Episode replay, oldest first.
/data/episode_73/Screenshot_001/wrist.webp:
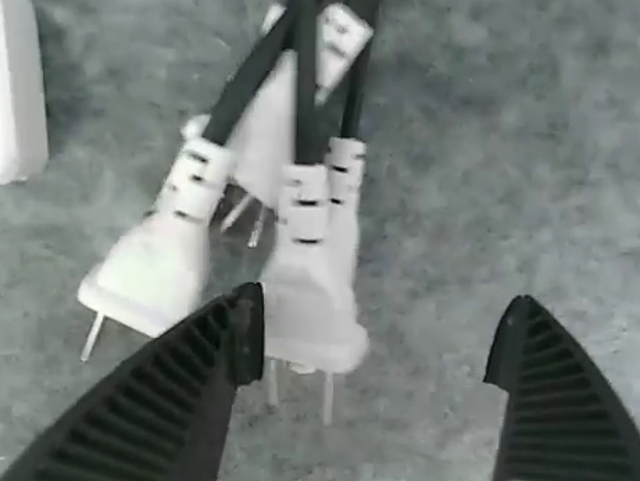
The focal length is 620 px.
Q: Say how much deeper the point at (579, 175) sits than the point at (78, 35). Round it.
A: 1 inch.
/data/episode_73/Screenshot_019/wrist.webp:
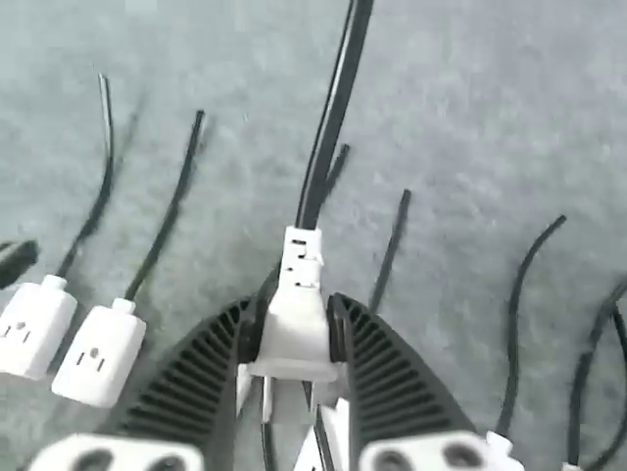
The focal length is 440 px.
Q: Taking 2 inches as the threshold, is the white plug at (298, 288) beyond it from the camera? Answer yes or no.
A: Yes.
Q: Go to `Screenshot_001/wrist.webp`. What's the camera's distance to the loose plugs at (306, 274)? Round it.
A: 5 inches.
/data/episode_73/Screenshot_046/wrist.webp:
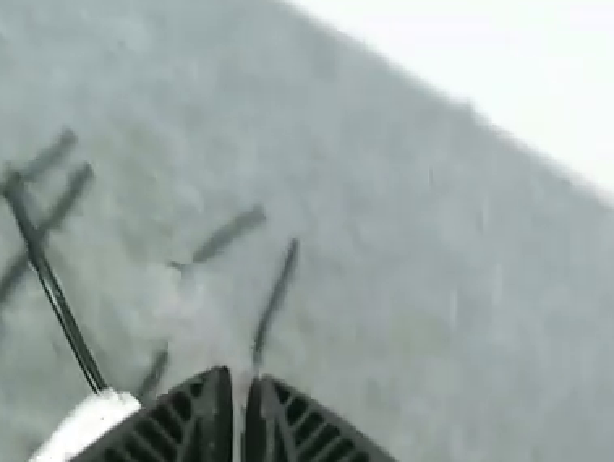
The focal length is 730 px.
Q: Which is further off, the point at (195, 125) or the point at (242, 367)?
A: The point at (195, 125).
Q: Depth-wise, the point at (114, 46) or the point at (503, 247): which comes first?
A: The point at (114, 46).
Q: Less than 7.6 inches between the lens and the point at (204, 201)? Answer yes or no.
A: No.
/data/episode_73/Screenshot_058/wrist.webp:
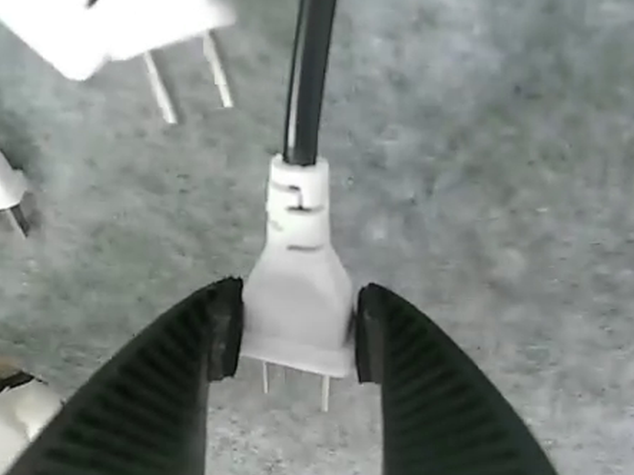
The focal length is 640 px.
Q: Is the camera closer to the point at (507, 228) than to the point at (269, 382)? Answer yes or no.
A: Yes.
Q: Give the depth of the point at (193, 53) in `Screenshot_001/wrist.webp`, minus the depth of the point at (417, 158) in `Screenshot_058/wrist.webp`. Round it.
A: -1 inch.
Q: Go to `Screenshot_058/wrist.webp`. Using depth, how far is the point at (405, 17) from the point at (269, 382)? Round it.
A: 5 inches.
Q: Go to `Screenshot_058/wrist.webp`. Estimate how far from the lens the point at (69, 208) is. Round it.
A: 8 inches.
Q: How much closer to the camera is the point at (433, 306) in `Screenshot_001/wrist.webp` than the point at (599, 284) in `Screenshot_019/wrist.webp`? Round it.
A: 4 inches.
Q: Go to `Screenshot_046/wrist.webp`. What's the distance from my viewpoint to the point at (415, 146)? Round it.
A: 20 inches.
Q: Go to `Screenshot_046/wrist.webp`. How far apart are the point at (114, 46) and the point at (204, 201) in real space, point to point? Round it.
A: 4 inches.
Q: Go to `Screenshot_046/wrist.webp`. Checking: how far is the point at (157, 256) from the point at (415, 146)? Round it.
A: 9 inches.
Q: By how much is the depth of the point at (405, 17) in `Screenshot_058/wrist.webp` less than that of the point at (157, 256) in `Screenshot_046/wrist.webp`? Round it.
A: 7 inches.
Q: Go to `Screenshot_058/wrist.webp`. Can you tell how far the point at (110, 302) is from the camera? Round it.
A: 8 inches.
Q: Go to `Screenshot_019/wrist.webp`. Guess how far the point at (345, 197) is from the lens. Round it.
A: 11 inches.
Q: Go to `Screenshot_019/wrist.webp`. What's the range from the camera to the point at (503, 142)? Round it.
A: 12 inches.
